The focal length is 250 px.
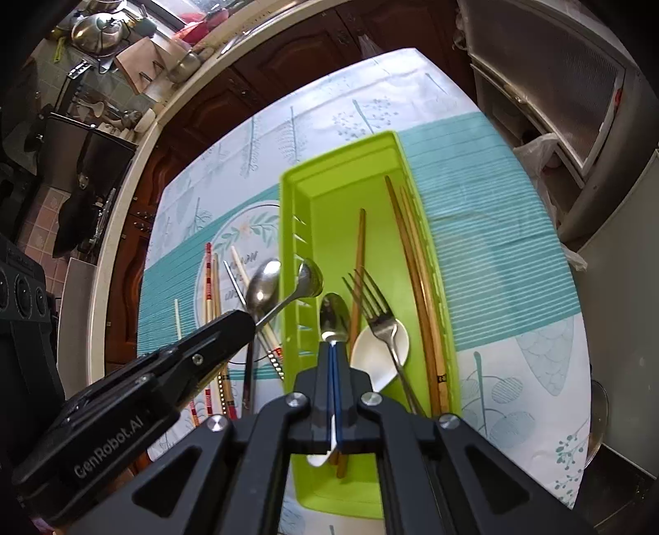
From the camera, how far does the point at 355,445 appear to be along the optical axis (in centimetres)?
6.6

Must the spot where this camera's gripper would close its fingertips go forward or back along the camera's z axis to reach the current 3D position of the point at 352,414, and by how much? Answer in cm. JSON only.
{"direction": "back", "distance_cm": 5.5}

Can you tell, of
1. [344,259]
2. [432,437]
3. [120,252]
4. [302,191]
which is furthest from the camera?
[120,252]

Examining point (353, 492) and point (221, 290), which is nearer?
point (353, 492)

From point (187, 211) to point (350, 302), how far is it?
0.386 meters

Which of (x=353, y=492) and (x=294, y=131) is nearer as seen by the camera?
(x=353, y=492)

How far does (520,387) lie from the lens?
0.134 m

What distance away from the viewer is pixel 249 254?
11.48 inches

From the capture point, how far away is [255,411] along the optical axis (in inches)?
9.15

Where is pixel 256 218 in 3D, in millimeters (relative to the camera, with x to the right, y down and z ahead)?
(-93, -82, 303)

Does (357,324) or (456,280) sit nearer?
(456,280)

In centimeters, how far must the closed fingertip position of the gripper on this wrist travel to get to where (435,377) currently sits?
8.6

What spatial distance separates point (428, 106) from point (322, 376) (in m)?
0.307

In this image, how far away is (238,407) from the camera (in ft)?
0.802

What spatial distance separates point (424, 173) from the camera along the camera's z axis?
0.213 m

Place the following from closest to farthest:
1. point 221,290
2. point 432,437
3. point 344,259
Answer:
point 432,437, point 344,259, point 221,290

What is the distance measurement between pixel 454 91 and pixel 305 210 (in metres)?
0.248

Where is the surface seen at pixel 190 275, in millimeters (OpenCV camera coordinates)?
(-215, -12, 347)

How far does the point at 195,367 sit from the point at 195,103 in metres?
0.925

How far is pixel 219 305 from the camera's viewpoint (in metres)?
0.294

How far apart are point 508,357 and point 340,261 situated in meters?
0.164

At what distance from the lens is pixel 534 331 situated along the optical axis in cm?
13.9

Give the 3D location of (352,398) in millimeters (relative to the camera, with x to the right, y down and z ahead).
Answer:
(8, 40, 81)

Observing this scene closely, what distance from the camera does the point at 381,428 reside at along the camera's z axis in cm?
6.7

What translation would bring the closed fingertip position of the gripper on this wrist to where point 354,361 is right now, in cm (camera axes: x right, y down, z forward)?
(1.7, 2.4, 6.0)

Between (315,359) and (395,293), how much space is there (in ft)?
0.281

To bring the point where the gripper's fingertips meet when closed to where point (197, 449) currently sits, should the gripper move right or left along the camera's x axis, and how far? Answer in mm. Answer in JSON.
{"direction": "left", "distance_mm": 40}
